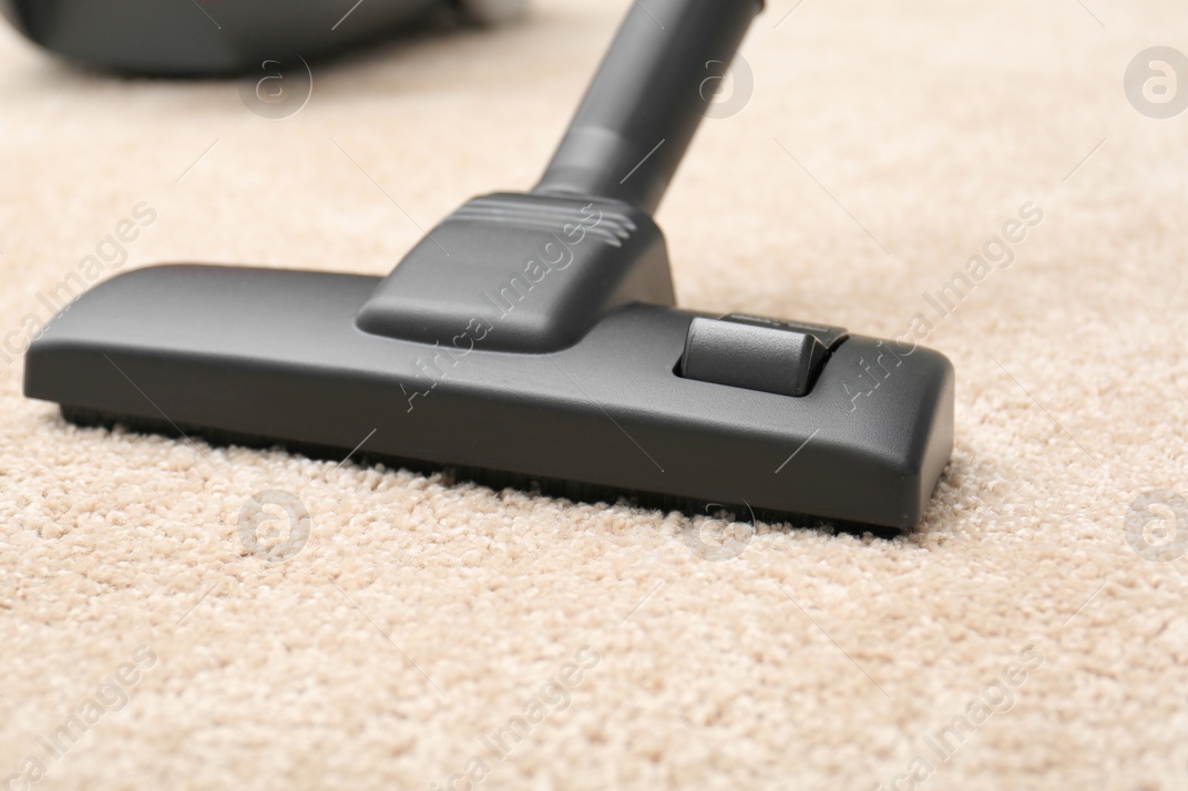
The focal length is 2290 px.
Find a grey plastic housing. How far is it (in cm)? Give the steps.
Position in the image: (499, 400)
Opposite edges: (38, 343), (945, 458)
Apparent size = sqrt((945 - 38)^2 + (458 - 343)^2) = 914 px
True size ≈ 27.5 cm
Distance from the camera = focal length * true size / apparent size = 2290 * 27.5 / 914 = 68.9 cm
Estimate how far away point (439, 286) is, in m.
0.709
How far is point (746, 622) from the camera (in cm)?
64.3
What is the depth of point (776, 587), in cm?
65.4
